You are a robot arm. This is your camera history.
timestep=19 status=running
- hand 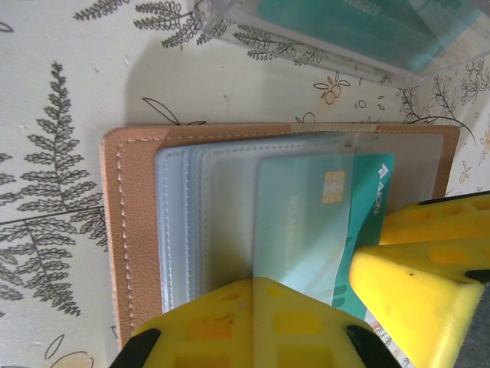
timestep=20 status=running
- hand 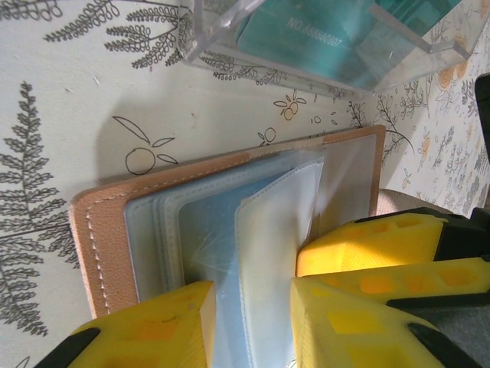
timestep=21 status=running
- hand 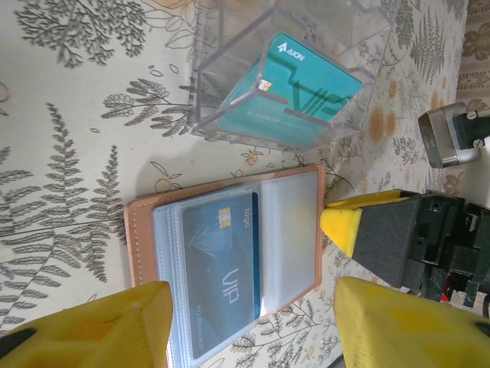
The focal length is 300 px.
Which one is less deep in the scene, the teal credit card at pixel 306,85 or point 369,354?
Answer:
Point 369,354
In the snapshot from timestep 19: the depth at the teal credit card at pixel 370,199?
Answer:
0.109m
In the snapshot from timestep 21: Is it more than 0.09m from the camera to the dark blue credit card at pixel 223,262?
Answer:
Yes
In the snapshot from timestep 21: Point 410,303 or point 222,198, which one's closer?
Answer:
Point 410,303
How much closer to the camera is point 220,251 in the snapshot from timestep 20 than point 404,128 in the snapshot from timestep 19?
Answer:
0.024m
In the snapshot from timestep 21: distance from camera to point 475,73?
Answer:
0.557m
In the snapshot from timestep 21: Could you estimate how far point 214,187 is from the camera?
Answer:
0.171m
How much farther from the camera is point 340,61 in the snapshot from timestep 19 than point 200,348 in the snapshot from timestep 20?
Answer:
0.038m
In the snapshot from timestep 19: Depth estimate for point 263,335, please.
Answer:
0.060m
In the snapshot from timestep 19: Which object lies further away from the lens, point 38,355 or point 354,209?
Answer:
Point 354,209
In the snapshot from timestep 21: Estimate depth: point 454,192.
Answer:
0.610m
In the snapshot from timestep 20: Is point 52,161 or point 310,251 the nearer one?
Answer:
Point 52,161
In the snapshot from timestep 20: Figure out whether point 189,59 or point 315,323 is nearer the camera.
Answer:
Point 315,323
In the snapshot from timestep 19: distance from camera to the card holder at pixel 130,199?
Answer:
0.072m
